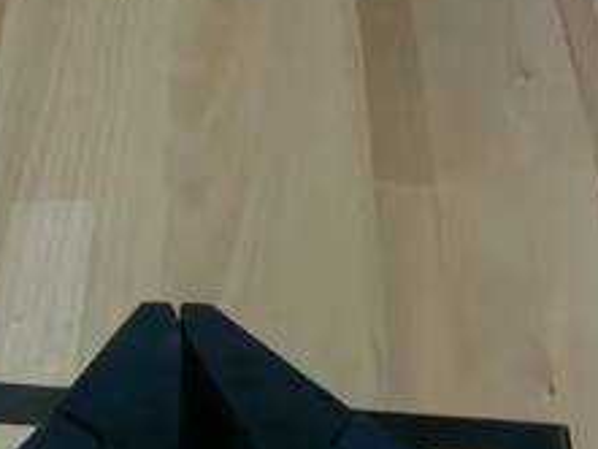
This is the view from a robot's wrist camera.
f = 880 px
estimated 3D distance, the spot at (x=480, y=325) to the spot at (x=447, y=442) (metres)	0.237
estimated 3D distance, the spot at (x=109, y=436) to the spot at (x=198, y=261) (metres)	0.341
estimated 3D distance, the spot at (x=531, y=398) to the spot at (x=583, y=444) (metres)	0.029
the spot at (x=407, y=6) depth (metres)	0.579
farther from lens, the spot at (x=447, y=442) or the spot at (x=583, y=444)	spot at (x=583, y=444)
